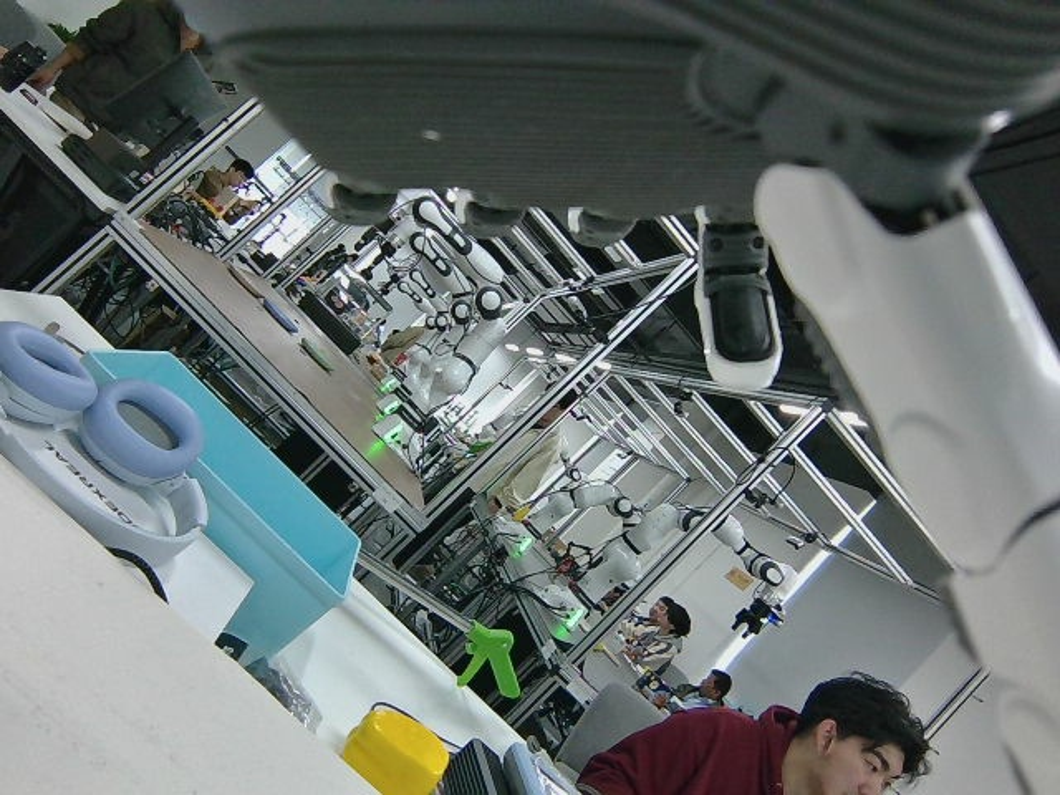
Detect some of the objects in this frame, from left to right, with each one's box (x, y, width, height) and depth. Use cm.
1. light blue plastic bin: [83, 351, 276, 313]; 88.4 cm
2. yellow plastic object: [341, 709, 108, 86]; 68.1 cm

